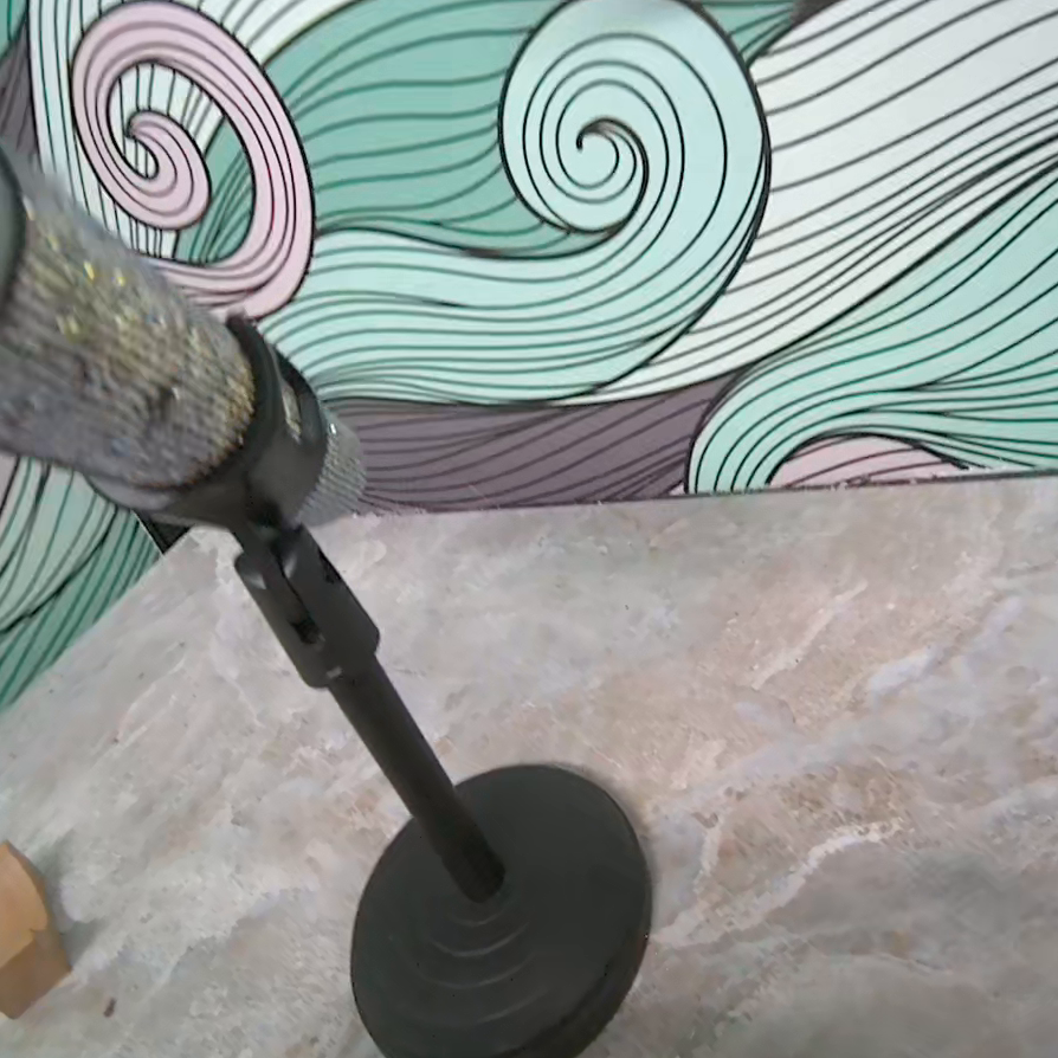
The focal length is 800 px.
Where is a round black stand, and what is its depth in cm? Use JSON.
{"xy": [492, 982], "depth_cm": 24.8}
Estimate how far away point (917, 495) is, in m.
0.352
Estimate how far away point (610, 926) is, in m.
0.249
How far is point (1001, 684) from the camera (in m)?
0.273
